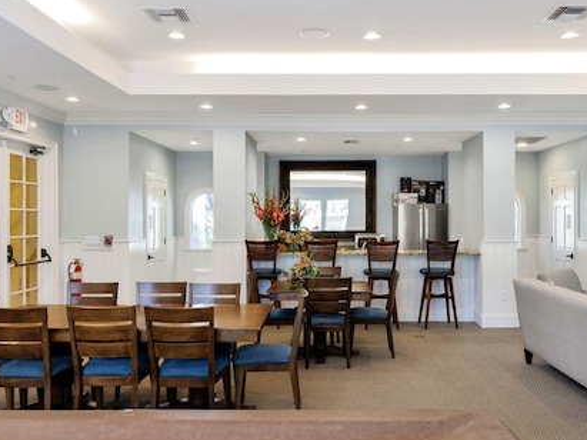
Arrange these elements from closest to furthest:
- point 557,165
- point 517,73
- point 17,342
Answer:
1. point 17,342
2. point 517,73
3. point 557,165

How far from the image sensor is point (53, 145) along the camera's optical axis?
6.50 m

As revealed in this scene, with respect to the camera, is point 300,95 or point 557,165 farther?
point 557,165

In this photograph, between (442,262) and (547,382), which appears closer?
(547,382)

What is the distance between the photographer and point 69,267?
6646 mm

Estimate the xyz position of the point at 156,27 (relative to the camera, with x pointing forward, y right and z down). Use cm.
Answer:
(451, -112, -159)

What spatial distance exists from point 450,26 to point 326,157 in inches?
204

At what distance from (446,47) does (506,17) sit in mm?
845

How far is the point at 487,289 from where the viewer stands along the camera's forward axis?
6.53 meters

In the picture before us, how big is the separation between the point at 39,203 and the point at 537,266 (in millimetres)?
7542

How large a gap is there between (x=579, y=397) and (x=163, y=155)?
664 centimetres

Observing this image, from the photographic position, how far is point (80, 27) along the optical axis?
453 cm

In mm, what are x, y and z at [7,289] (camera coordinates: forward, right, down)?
(5758, -2905, 703)

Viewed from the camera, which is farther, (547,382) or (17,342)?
(547,382)

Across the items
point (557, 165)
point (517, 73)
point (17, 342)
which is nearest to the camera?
point (17, 342)

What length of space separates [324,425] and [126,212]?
5.80 m

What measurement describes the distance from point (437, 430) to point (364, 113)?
5.39 m

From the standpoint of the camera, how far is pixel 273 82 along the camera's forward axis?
214 inches

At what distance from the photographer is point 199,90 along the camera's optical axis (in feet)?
18.1

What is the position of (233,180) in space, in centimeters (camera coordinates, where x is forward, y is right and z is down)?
(674, -73, -49)

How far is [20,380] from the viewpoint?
338cm

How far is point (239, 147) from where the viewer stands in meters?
6.73

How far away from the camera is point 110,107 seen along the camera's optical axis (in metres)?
6.21
